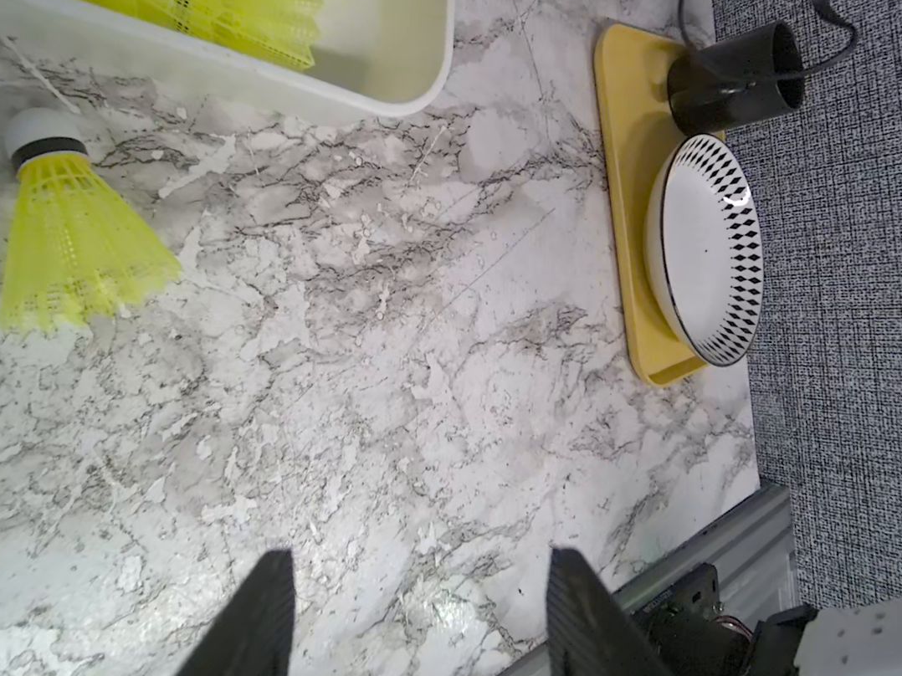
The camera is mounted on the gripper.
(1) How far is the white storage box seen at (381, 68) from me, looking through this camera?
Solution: about 33.2 centimeters
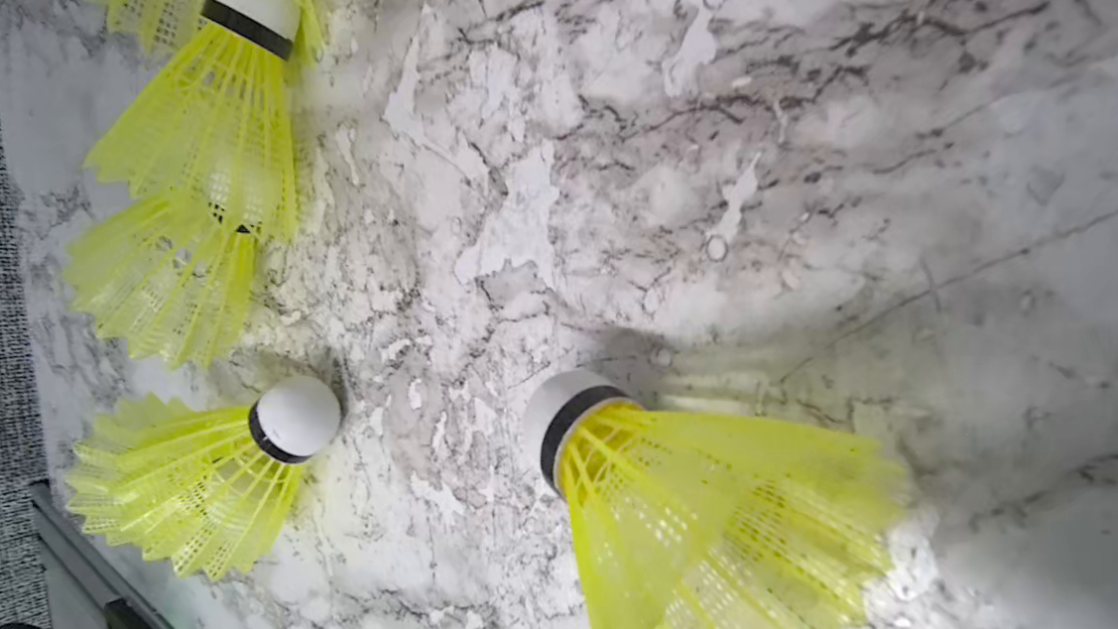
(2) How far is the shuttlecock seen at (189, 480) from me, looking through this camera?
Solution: about 25.0 centimeters
